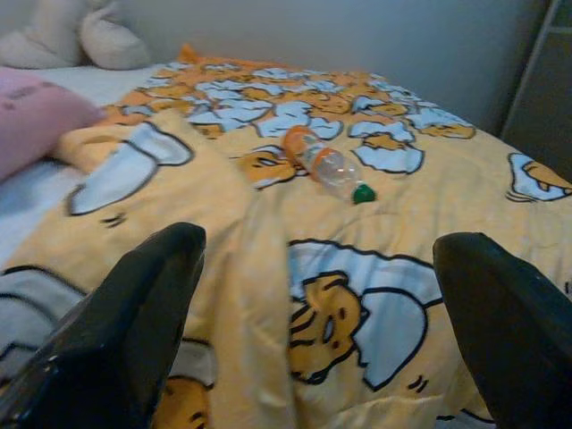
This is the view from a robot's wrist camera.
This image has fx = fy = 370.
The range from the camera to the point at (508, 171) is 0.599 metres.
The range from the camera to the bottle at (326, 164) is 0.535 metres.
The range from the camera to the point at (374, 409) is 0.409 metres.
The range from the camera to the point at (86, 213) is 0.394 metres.
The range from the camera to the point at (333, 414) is 0.393 metres.
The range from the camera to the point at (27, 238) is 0.378 metres.
